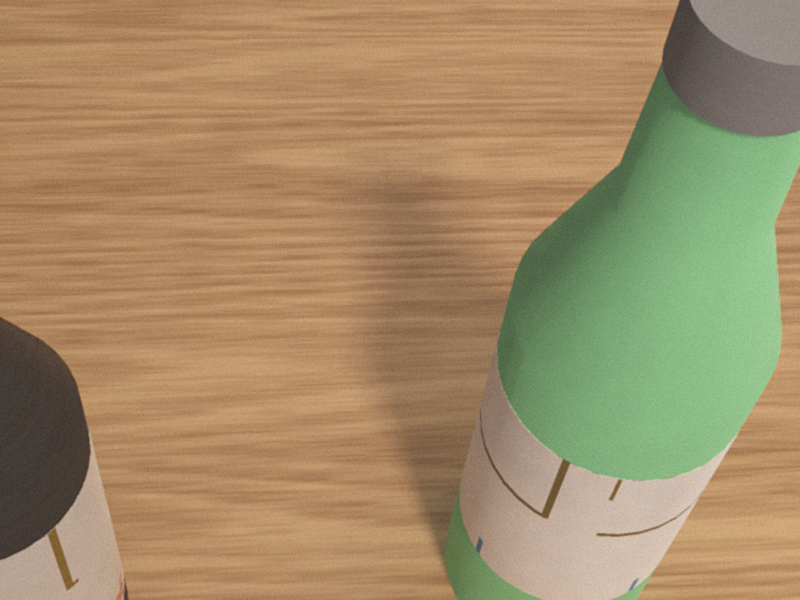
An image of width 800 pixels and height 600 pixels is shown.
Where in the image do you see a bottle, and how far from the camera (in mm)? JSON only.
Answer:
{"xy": [638, 326], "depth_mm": 264}

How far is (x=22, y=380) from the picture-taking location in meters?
0.28

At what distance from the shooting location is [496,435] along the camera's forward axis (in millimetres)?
321

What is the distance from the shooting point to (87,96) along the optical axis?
1.633 ft

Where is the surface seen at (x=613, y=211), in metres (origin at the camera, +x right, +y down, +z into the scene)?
(0.041, -0.017, 0.260)

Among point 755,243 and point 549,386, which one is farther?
point 549,386

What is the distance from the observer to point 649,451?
0.29 m

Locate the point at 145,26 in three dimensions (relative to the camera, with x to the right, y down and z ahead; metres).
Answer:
(-0.099, -0.106, 0.520)

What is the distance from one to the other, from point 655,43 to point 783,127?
324mm

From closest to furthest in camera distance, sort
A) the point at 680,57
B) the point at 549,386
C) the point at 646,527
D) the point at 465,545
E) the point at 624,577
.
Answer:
the point at 680,57, the point at 549,386, the point at 646,527, the point at 624,577, the point at 465,545

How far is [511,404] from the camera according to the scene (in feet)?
1.00

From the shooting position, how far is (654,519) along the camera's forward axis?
1.045 feet

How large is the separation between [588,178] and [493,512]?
18.7cm

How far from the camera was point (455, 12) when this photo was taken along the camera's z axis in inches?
21.14

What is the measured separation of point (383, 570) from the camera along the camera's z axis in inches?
15.88

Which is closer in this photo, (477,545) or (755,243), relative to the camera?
(755,243)

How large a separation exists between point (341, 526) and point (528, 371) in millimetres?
140

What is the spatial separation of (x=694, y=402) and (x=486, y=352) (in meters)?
0.18
